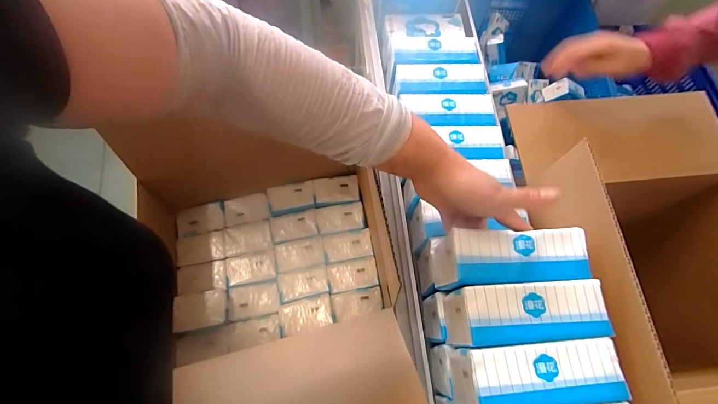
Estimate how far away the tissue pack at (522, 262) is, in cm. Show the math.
Opposite edges: (432, 261), (586, 247)
Physical size ≈ 16.7 cm
Size in the image = √((586 - 432)² + (261 - 247)²) = 155 px
Focal length ≈ 360 px
Depth = focal length × physical size / size in the image = 360 × 16.7 / 155 = 38.8 cm
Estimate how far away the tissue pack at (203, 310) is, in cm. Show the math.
Opposite edges: (173, 315), (227, 305)
Physical size ≈ 9.0 cm
Size in the image = √((227 - 173)² + (315 - 305)²) = 55 px
Depth = focal length × physical size / size in the image = 360 × 9.0 / 55 = 58.9 cm
